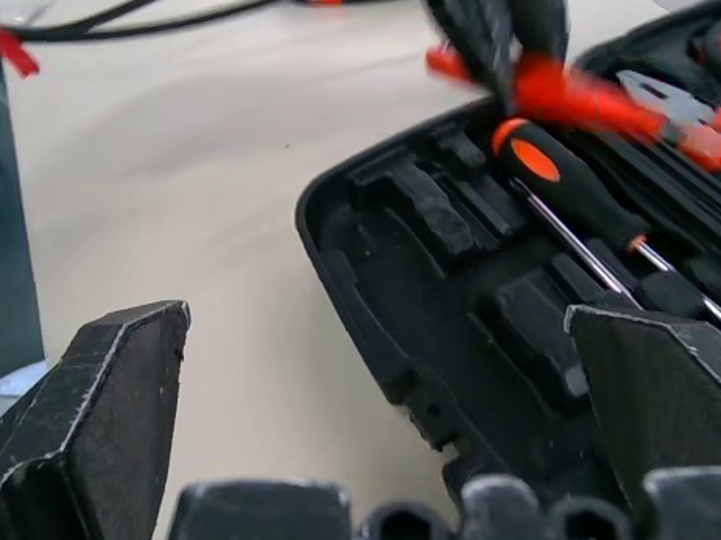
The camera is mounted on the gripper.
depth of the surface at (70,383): 6 cm
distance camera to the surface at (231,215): 30 cm
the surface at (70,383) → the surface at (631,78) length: 30 cm
